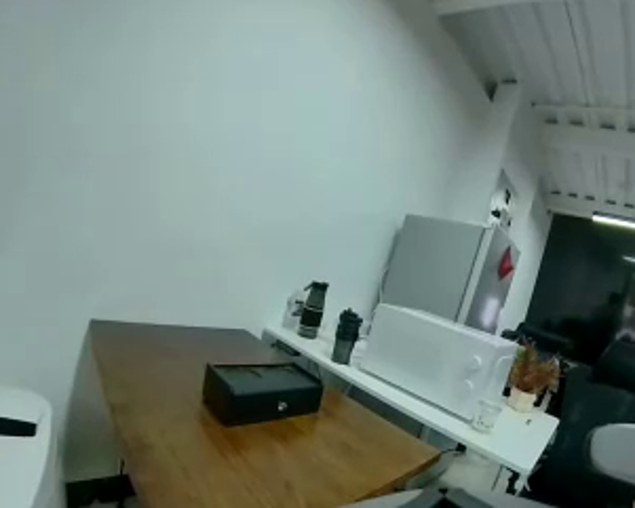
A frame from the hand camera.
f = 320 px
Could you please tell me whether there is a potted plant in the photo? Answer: Yes, there is a potted plant at the end of the white table.
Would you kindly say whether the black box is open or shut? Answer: The black box is shut.
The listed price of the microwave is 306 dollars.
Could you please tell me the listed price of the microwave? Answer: 306 dollars
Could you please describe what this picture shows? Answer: A tilted view of a room shows a black box on a wooden table, with a white microwave, dark bottles and a potted plant on a narrow white table beside it, and a grey fridge behind.
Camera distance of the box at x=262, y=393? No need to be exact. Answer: 64 cm.
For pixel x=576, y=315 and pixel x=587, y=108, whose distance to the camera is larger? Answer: Pixel x=587, y=108.
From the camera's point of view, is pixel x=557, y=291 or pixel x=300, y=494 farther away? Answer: Pixel x=557, y=291.
